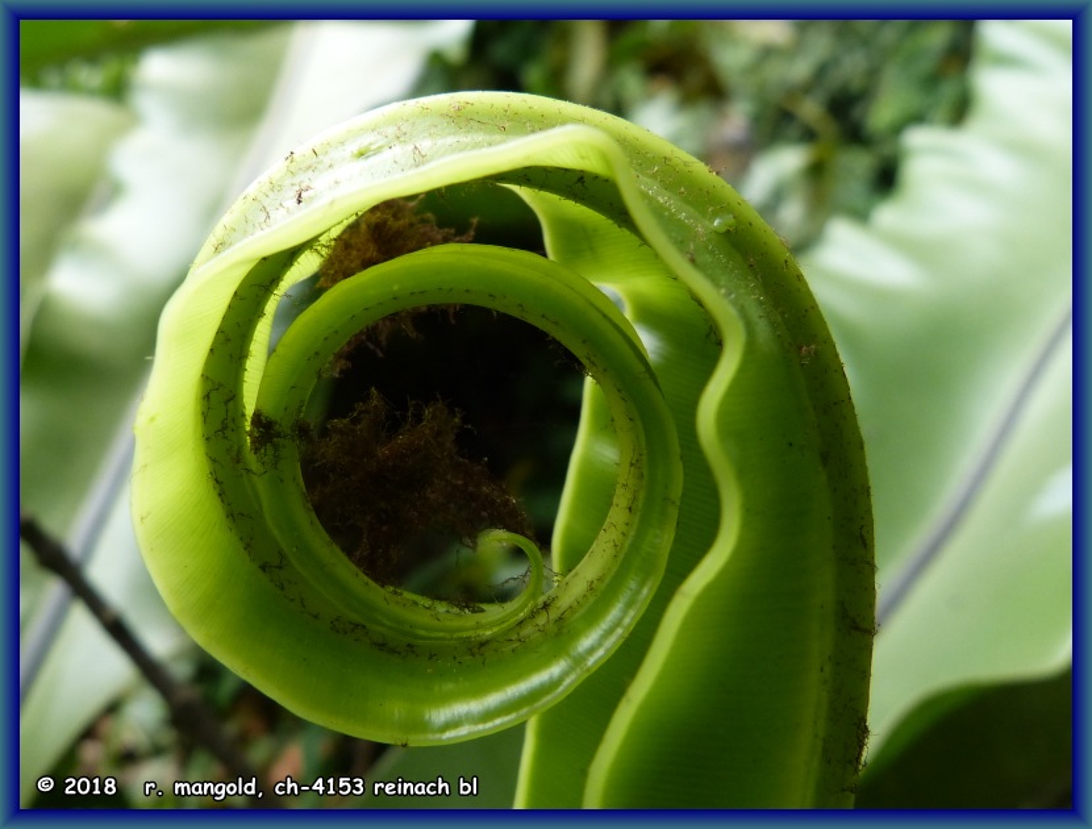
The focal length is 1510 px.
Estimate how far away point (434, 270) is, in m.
0.132
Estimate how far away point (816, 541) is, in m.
0.134
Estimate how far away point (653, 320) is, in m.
0.144
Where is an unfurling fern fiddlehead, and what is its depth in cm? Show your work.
Location: (644, 494)
Opposite edges: (201, 251), (865, 683)
Span in pixels = √((865 − 201)² + (683 − 251)²) = 792 px
Physical span ≈ 7.0 cm
Depth = focal length × physical span ÷ span in pixels = 1510 × 7.0 ÷ 792 = 13.3 cm
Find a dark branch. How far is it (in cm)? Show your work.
Location: (137, 653)
Opposite edges: (21, 516), (248, 777)
Span in pixels = √((248 − 21)² + (777 − 516)²) = 346 px
Physical span ≈ 4.5 cm
Depth = focal length × physical span ÷ span in pixels = 1510 × 4.5 ÷ 346 = 19.6 cm
